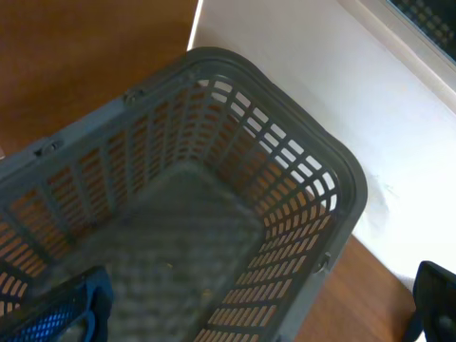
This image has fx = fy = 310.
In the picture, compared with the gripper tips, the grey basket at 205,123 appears higher.
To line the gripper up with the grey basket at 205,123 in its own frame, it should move 10.1 cm left and 8.4 cm down.
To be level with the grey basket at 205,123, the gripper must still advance 42.9 cm.
